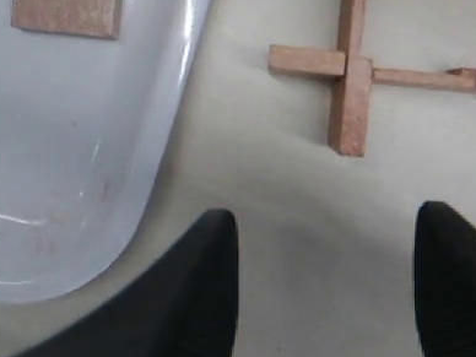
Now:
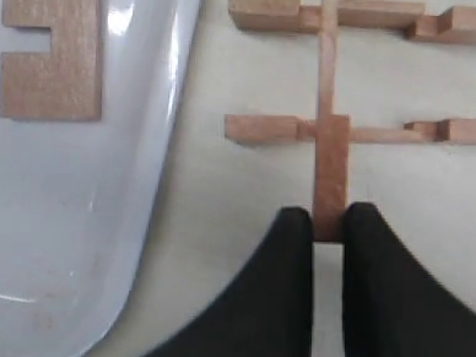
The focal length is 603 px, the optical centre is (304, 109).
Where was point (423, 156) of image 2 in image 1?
[458, 105]
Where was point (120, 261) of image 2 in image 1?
[131, 189]
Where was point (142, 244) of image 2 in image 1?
[155, 174]
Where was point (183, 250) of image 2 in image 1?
[197, 184]
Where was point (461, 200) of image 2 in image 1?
out of view
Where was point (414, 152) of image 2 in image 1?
[448, 100]
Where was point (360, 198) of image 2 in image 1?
[387, 144]
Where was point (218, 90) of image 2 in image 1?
[246, 17]
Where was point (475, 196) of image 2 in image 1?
out of view
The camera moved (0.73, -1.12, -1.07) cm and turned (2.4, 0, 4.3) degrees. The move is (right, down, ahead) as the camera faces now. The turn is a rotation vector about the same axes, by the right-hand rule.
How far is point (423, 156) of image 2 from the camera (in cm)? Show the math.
Same point in image 1: (458, 105)
Lens distortion: small
Corrected for the turn = (458, 105) rotated by (-2.4, 0, -4.3) degrees = (458, 119)
Parallax in y = 119 − 156 = -37 px
Pixels from centre = 119 − 109 = 10 px
Depth = (focal length × move down − pixels from centre × move ahead) ÷ parallax = (603 × (-1.12) − 10 × (-1.07)) ÷ (-37) = (-675.36 − (-10.7)) ÷ (-37) = -664.66 ÷ (-37) = 18.0 cm
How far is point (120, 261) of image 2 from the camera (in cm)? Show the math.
Same point in image 1: (131, 189)
Lens distortion: small
Corrected for the turn = (131, 189) rotated by (-2.4, 0, -4.3) degrees = (137, 228)
Parallax in y = 228 − 261 = -33 px
Pixels from centre = 228 − 109 = 119 px
Depth = (focal length × move down − pixels from centre × move ahead) ÷ parallax = (603 × (-1.12) − 119 × (-1.07)) ÷ (-33) = (-675.36 − (-127.33)) ÷ (-33) = -548.03 ÷ (-33) = 16.6 cm
